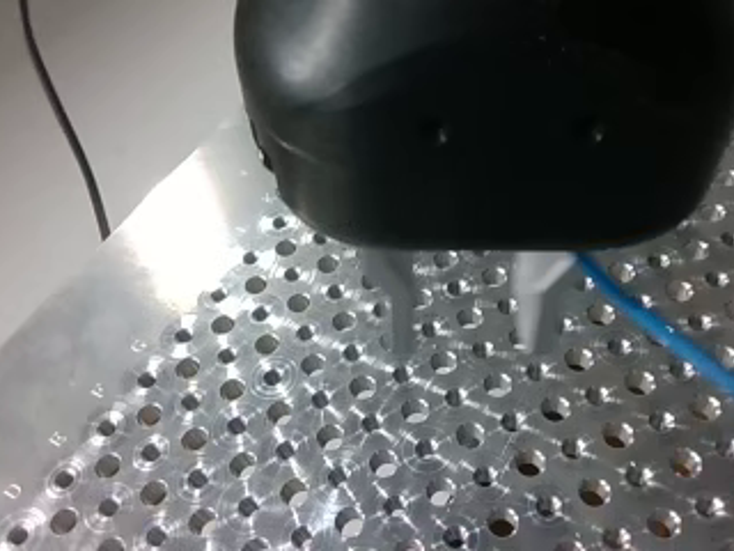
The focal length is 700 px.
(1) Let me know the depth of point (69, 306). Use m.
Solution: 0.274
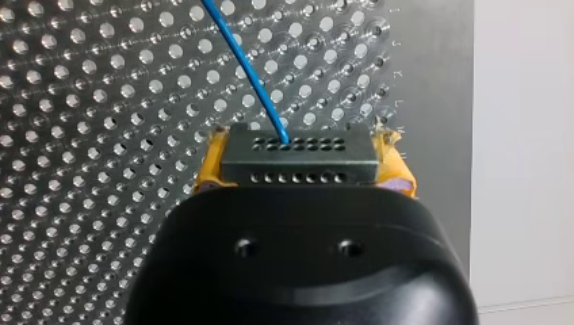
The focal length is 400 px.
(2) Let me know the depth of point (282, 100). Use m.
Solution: 0.282
